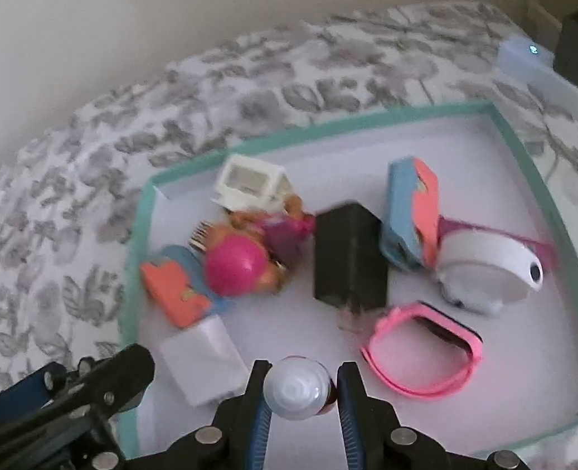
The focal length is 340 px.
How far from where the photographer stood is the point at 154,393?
0.209 metres

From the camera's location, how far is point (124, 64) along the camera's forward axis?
487mm

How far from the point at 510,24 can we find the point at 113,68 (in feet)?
1.994

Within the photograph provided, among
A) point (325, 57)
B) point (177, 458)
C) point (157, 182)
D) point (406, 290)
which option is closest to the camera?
point (177, 458)

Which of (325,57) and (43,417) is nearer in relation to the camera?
(43,417)

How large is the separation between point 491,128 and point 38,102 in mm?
731

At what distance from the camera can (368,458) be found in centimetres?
6.5

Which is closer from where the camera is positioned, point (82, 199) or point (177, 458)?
point (177, 458)

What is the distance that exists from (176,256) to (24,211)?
0.367m

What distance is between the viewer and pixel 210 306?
8.16 inches

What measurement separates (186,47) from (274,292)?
0.457 meters

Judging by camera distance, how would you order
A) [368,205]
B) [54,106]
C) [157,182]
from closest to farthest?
[368,205] < [157,182] < [54,106]

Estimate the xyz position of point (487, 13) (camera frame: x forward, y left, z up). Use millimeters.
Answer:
(345, -266, 322)

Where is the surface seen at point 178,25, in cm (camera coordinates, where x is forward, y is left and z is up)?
(44.6, 17.2, 33.3)

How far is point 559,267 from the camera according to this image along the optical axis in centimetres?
16.7

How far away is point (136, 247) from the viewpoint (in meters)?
0.247

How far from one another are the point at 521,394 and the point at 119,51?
661mm

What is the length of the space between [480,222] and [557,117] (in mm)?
162

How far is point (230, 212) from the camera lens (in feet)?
0.792

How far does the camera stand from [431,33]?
0.335 meters

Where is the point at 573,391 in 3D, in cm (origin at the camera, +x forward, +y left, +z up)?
(13.4, -16.9, -8.6)

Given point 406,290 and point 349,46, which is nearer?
point 406,290

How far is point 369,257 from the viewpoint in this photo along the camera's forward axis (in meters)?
0.179
